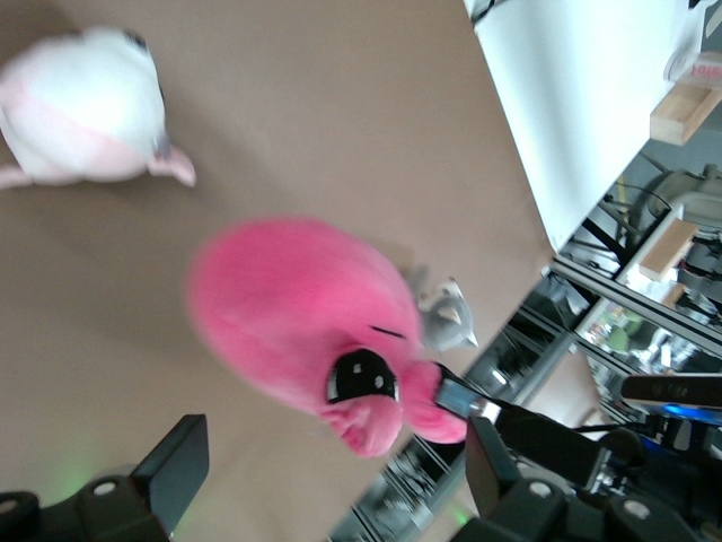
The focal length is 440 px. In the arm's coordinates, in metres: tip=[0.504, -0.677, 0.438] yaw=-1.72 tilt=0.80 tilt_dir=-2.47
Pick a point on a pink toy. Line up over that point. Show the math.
Pink toy: at (299, 311)
Where the gripper would land: (103, 151)
Error right in the image ≈ 0.063 m
Error up in the image ≈ -0.062 m
Image right, in the arm's axes = (cos(yaw), sin(yaw)) = (cos(-1.72), sin(-1.72)) = (-0.149, -0.989)
Image up, in the arm's axes = (-sin(yaw), cos(yaw)) = (0.989, -0.149)
Move = error right × image right + error up × image up = 0.063 × (-0.149, -0.989) + (-0.062) × (0.989, -0.149) = (-0.071, -0.053) m
New position = tip + move = (0.504, -0.677) + (-0.071, -0.053) = (0.433, -0.730) m
Distance to move = √((-0.071)² + (-0.053)²) = 0.089 m
Already lined up (within 0.02 m)? 0.089 ≥ 0.02, so no
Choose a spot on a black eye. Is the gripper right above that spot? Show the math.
Black eye: at (141, 45)
Where the gripper would land: (103, 151)
Error right in the image ≈ 0.036 m
Error up in the image ≈ 0.106 m
Image right, in the arm's axes = (cos(yaw), sin(yaw)) = (cos(-1.72), sin(-1.72)) = (-0.149, -0.989)
Image up, in the arm's axes = (-sin(yaw), cos(yaw)) = (0.989, -0.149)
Move = error right × image right + error up × image up = 0.036 × (-0.149, -0.989) + 0.106 × (0.989, -0.149) = (0.099, -0.051) m
New position = tip + move = (0.504, -0.677) + (0.099, -0.051) = (0.603, -0.728) m
Distance to move = √(0.099² + (-0.051)²) = 0.111 m
Lined up (within 0.02 m)? 0.111 ≥ 0.02, so no
